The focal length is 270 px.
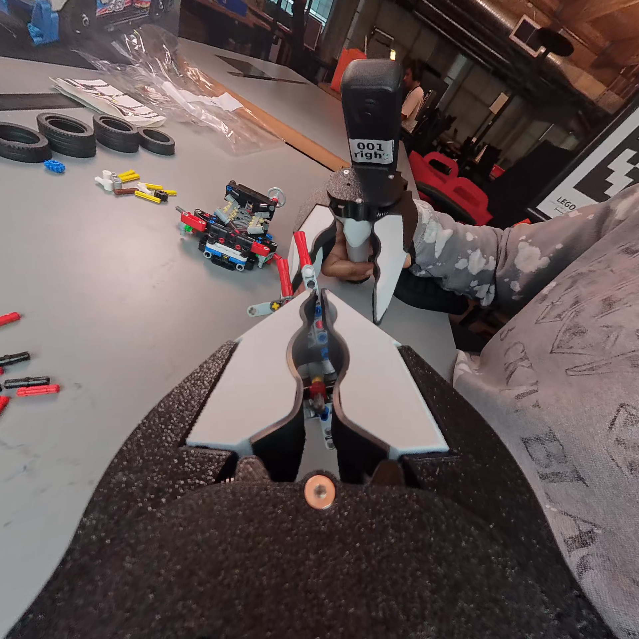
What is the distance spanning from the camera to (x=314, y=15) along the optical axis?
3.751m

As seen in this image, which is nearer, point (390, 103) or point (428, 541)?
point (428, 541)

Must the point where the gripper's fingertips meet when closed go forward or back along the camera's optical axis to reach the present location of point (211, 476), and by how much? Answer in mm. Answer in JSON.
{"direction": "back", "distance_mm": 95}

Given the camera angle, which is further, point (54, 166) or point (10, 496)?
point (54, 166)

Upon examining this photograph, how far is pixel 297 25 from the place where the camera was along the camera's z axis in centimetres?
256.0

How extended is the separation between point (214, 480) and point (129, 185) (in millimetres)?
345

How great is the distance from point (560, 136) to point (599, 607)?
6.559m

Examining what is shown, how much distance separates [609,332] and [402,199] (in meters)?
0.184

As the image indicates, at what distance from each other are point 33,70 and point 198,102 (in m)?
0.208

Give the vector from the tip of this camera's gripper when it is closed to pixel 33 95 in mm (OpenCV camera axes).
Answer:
(-339, -252, 165)

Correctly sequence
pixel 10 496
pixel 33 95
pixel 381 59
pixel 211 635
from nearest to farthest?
pixel 211 635
pixel 10 496
pixel 381 59
pixel 33 95

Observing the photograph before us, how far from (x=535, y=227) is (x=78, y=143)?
0.536 meters

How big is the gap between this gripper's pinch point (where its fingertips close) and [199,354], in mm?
109

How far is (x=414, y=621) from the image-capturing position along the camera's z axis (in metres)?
0.038

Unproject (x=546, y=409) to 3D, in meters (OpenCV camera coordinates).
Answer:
(0.162, 0.064, 0.191)

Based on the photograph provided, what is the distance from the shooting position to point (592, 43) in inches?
159.98

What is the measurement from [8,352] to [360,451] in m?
0.203

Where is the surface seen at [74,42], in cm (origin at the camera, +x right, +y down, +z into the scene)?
(-35.9, -40.6, 39.3)

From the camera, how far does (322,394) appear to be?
0.161m

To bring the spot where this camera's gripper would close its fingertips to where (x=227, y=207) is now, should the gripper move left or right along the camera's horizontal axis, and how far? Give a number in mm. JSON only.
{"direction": "left", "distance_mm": 97}

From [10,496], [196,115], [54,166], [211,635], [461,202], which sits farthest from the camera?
[461,202]

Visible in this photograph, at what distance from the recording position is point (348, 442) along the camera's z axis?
7.2cm

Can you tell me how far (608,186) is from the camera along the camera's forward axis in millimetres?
574

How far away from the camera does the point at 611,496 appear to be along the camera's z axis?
0.489 feet

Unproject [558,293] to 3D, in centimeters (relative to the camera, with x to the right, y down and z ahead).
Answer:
(23.0, -2.5, 25.7)

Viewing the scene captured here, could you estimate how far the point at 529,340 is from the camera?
250 mm
